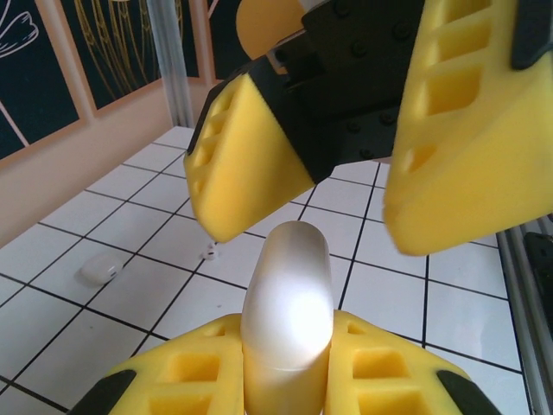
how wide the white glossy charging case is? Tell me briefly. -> Looks like 43 mm.
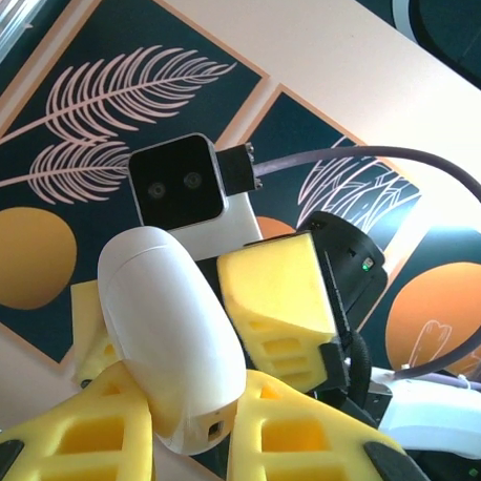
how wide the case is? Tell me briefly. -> Looks like 22 mm.
